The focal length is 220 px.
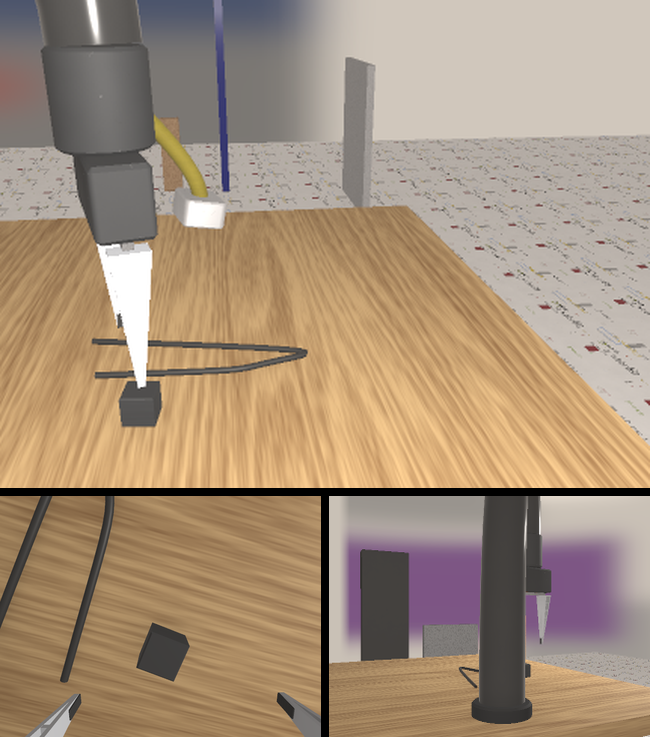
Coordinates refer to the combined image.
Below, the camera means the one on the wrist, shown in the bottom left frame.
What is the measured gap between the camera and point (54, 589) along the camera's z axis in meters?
0.181

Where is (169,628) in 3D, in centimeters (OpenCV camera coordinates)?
(0.8, 1.0, 18.8)

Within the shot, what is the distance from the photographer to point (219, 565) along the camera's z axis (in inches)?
6.99

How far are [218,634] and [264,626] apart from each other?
0.041 m

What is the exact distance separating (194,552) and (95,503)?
0.280 feet

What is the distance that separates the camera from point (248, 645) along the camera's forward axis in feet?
0.629

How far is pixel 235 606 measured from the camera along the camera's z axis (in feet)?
0.605

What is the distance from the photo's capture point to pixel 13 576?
6.76 inches

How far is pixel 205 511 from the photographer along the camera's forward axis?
16.9 cm

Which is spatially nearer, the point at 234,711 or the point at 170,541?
the point at 170,541

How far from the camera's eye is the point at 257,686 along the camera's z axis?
7.86 inches

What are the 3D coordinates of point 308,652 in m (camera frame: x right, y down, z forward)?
(0.131, 0.032, 0.193)

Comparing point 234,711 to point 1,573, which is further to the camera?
point 234,711

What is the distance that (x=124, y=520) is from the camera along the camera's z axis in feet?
0.558

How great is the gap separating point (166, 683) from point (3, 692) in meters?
0.149

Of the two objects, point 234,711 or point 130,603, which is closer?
point 130,603

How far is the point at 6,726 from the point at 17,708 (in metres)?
0.023
